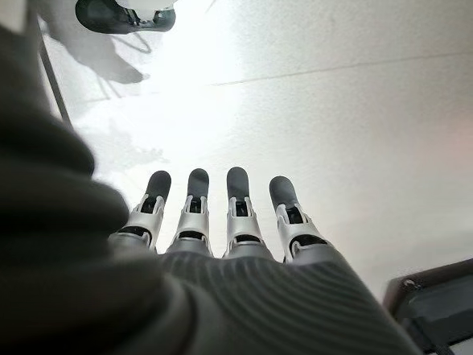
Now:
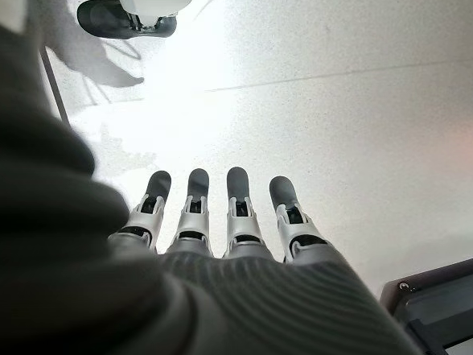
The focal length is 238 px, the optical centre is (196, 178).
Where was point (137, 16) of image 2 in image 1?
[133, 10]
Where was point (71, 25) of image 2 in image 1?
[71, 21]
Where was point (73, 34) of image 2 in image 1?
[73, 30]
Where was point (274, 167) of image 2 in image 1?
[278, 162]
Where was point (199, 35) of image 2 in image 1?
[200, 29]
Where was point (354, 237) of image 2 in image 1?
[358, 234]
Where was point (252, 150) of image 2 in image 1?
[254, 145]
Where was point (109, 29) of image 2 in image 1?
[108, 24]
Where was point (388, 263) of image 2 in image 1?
[393, 260]
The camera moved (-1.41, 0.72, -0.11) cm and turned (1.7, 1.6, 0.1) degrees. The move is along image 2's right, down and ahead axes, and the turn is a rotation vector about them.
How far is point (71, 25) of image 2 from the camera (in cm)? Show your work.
In image 1: (71, 21)
Lens distortion: small
With the camera's turn undone = (71, 21) rotated by (-1.7, -1.6, -0.1) degrees = (65, 29)
Disparity in x = 65 - 71 = -6 px, too small to triangulate
Depth by eye ~ 44.4 cm
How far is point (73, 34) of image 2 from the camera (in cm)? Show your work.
In image 1: (73, 30)
Lens distortion: small
With the camera's turn undone = (73, 30) rotated by (-1.7, -1.6, -0.1) degrees = (66, 38)
Disparity in x = 66 - 73 = -7 px, too small to triangulate
Depth by eye ~ 45.0 cm
